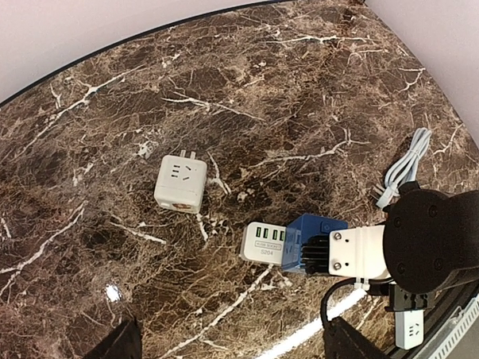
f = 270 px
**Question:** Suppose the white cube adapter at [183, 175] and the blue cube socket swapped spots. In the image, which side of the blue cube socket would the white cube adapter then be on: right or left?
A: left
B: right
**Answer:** B

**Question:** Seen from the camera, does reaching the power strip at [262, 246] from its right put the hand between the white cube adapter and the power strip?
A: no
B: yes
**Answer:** A

